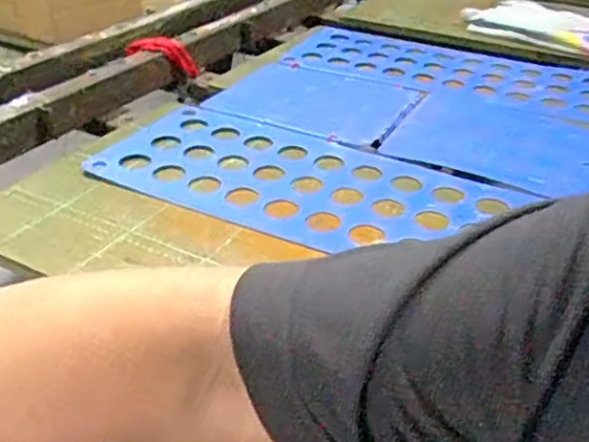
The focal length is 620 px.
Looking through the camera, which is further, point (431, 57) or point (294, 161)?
point (431, 57)

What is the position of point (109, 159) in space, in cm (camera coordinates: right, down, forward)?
(-23.4, -7.7, 79.6)

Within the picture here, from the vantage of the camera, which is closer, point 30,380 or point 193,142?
point 30,380

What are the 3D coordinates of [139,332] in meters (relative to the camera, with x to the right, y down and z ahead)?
(-0.056, 0.041, 0.231)

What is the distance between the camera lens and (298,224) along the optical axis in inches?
26.87

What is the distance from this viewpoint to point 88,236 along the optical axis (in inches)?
26.43

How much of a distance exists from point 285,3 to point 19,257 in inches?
33.18

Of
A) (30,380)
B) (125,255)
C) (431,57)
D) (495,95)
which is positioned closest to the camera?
(30,380)

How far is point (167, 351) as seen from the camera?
0.23m

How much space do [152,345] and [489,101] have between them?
841 mm

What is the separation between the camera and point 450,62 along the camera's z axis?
1.07 m

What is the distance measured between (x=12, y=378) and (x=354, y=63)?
93.8 cm

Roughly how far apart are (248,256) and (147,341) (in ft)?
1.36

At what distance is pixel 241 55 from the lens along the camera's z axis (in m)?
1.27

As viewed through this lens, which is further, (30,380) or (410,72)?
(410,72)

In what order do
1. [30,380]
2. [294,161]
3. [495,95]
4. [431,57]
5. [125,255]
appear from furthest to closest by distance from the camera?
[431,57] → [495,95] → [294,161] → [125,255] → [30,380]

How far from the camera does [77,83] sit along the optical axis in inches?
36.00

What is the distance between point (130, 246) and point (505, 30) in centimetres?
88.3

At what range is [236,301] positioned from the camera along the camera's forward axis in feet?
0.76

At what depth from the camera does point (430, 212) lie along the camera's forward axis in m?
0.71

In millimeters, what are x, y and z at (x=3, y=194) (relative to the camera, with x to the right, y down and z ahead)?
(-337, -31, 736)

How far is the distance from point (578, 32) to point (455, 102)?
0.38 meters

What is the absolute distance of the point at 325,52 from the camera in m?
1.12
